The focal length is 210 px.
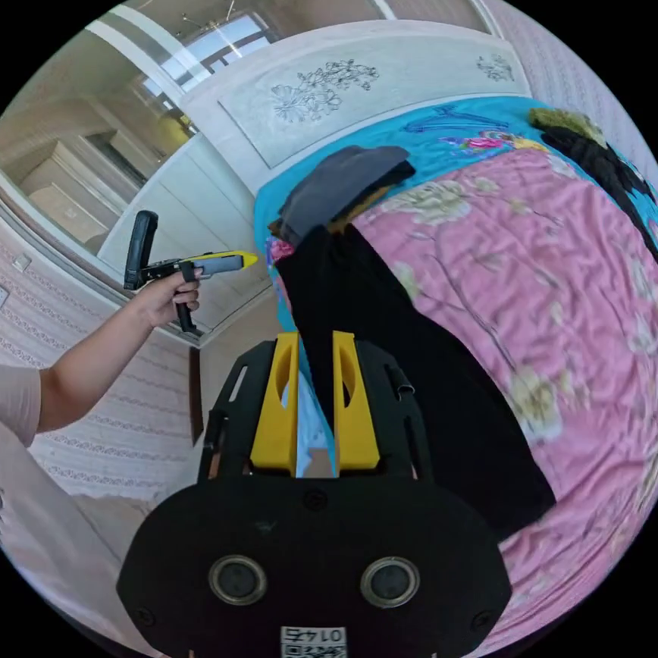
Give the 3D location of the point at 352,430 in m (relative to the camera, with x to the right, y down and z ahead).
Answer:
(0.008, 0.034, 0.068)

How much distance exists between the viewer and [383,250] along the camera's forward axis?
17.56 inches

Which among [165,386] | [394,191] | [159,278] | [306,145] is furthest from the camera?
[165,386]

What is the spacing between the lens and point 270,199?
2.700 ft

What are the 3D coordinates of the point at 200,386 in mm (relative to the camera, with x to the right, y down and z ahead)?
(-1065, 479, 1534)

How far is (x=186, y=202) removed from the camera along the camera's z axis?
0.921 m

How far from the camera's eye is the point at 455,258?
37.2 centimetres

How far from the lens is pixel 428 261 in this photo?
391mm

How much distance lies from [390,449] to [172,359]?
182.3 cm

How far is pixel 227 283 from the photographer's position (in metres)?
1.464

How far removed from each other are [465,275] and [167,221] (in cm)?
145.2

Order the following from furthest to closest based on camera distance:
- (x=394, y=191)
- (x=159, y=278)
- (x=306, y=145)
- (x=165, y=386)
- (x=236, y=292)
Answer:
(x=236, y=292) > (x=165, y=386) > (x=306, y=145) > (x=394, y=191) > (x=159, y=278)

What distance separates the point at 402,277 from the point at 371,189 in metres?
0.322

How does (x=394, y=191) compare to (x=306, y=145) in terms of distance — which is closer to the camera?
(x=394, y=191)

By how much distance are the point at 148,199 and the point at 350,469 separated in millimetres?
1475

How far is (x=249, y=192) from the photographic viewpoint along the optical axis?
1.025m

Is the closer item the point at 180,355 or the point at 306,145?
the point at 306,145

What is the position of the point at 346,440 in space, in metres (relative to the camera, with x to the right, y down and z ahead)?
(0.006, 0.037, 0.064)

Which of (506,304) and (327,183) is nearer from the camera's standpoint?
(506,304)

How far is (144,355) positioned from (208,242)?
91.3 cm

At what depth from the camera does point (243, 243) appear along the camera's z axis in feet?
4.202

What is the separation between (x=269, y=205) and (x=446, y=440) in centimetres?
97.6

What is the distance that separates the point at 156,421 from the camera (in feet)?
3.398
